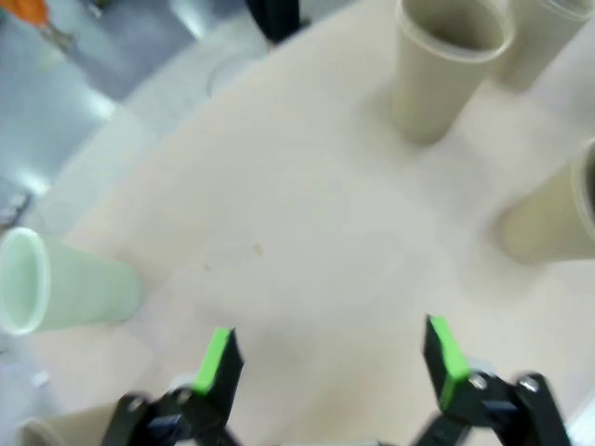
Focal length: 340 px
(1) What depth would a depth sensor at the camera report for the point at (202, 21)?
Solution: 158 cm
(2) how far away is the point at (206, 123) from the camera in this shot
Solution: 38 cm
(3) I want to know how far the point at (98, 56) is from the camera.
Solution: 166 cm
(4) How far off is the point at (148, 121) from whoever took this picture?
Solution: 146 cm
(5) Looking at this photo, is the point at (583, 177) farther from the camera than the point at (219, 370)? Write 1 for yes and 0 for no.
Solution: 1
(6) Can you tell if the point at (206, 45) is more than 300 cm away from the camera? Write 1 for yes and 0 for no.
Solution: 0
